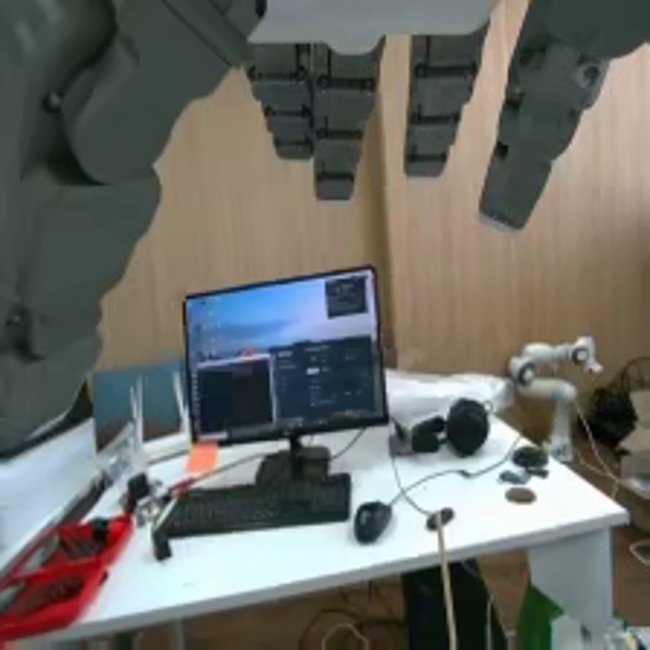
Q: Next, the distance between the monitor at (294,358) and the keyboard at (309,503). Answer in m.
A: 0.296 m.
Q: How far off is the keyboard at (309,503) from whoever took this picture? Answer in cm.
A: 89.7 cm.
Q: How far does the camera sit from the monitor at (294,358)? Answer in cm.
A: 107.0 cm.
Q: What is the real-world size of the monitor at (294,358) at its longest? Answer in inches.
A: 20.2 in.
